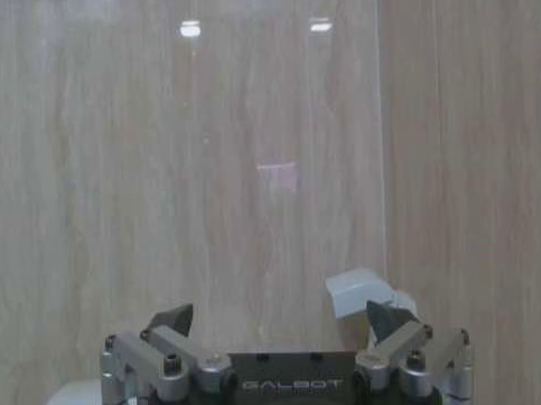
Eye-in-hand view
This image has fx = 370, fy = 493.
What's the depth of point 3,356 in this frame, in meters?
About 0.752 m.
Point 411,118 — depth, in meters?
About 0.642 m.
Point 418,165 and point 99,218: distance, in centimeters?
About 63.6 cm.
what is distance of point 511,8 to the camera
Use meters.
About 0.391 m.
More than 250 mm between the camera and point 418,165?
Yes.
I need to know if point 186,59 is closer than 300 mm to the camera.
No.
